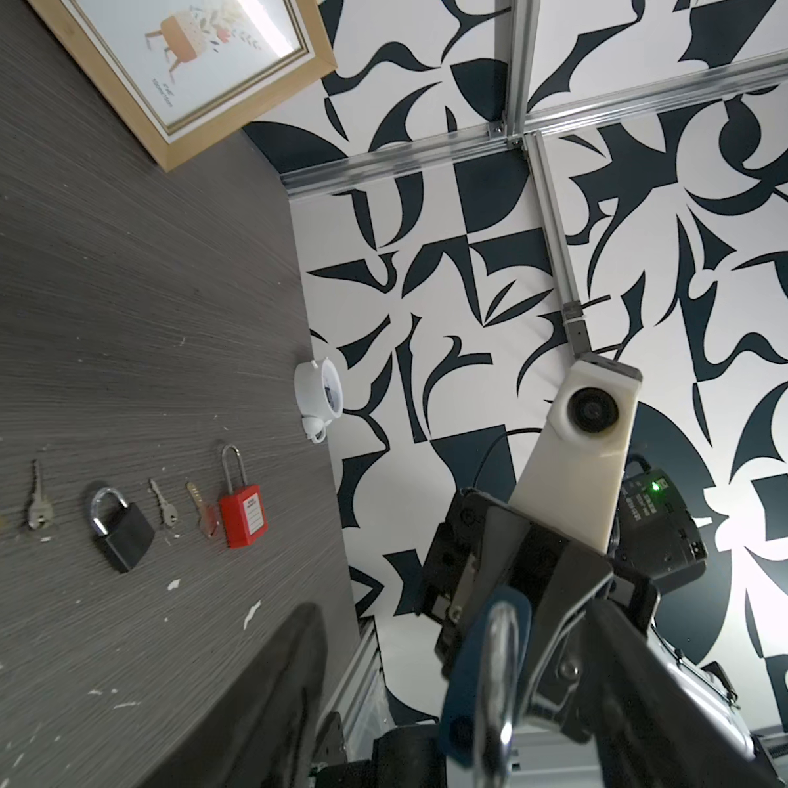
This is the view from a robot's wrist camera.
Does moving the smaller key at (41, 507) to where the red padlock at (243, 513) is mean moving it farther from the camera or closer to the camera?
farther
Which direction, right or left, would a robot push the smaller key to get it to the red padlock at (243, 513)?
right
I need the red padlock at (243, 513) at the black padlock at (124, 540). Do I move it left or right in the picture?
left
